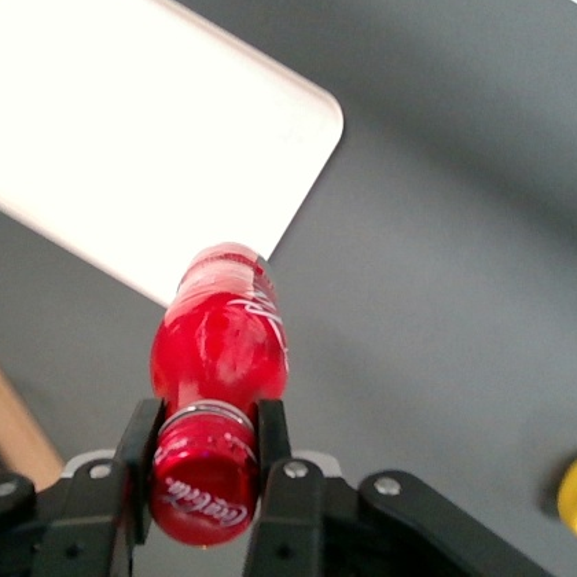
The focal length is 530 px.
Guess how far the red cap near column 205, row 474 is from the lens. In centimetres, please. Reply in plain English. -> The camera is 11.8cm from the red cap near column 205, row 474.
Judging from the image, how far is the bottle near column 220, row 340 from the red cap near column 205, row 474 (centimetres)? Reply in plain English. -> Close to 5.2cm.
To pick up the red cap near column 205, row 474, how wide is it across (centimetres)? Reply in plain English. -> That'd be about 2.4cm.
